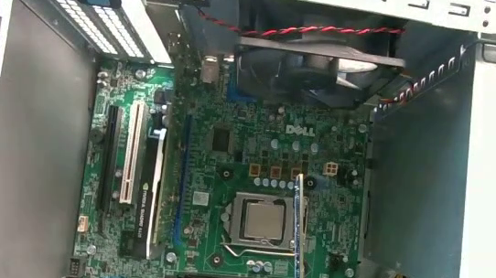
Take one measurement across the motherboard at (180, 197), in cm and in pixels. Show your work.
Physical span ≈ 24.5 cm
Edge pixels: (83, 184), (361, 223)
Span in the image = sqrt((361 - 83)^2 + (223 - 184)^2) = 281 px
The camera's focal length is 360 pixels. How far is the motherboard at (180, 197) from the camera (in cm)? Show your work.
Distance = focal length * physical span / span in the image = 360 * 24.5 / 281 = 31.4 cm
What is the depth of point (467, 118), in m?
0.198
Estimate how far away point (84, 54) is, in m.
0.293
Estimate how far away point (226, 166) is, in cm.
32.1
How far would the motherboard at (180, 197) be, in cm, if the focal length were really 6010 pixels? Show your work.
Distance = focal length * physical span / span in the image = 6010 * 24.5 / 281 = 524.0 cm
